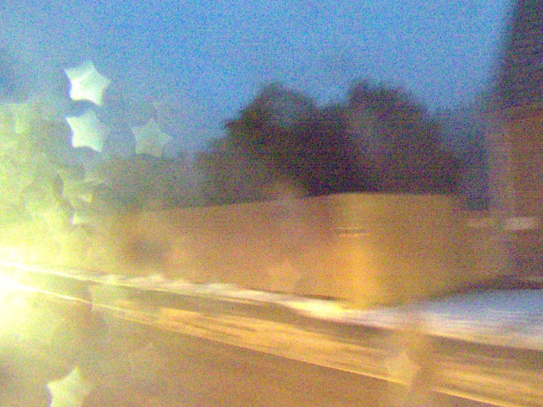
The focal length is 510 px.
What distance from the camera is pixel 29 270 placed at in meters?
20.0

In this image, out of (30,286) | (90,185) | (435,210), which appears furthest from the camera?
(90,185)

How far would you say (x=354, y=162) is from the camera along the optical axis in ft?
63.0

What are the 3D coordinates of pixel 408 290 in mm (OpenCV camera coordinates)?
(2558, 1578, 9317)

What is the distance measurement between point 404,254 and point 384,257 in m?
0.59

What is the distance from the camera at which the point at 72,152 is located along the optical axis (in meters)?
58.9

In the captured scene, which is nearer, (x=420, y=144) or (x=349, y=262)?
(x=349, y=262)

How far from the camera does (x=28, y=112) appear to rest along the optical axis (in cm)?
5675

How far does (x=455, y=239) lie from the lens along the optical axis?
410 inches

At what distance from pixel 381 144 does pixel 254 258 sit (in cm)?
1048

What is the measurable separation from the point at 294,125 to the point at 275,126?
2.06 feet

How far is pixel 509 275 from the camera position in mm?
11503

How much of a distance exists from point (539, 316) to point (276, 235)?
4.73 m

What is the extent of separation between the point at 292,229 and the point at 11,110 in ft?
170

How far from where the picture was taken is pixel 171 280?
508 inches

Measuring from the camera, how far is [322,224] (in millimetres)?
8800

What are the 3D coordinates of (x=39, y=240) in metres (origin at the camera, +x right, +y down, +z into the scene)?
(-8.91, 1.43, 20.90)

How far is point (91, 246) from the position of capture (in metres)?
16.9

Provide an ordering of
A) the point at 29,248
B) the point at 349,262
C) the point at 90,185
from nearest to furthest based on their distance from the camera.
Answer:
the point at 349,262 < the point at 29,248 < the point at 90,185

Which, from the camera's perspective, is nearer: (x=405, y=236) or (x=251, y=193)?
(x=405, y=236)

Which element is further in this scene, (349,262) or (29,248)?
(29,248)

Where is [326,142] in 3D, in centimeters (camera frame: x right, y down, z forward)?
(187, -199, 1714)

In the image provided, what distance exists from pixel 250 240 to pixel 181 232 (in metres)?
2.72
